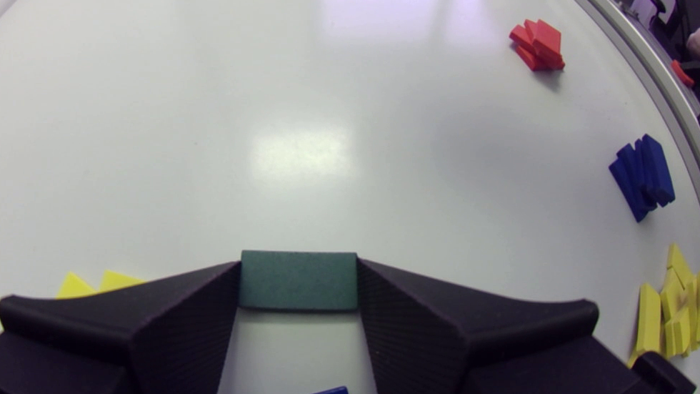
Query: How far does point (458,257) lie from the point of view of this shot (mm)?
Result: Estimated at 126 mm.
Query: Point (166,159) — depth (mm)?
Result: Close to 132 mm.
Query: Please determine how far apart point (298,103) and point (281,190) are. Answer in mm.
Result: I get 49 mm.
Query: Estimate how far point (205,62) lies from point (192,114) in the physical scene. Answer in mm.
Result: I get 41 mm.
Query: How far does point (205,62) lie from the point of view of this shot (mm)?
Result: Estimated at 163 mm.
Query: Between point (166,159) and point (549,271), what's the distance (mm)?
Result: The distance is about 185 mm.
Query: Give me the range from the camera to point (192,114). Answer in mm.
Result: 145 mm or so.
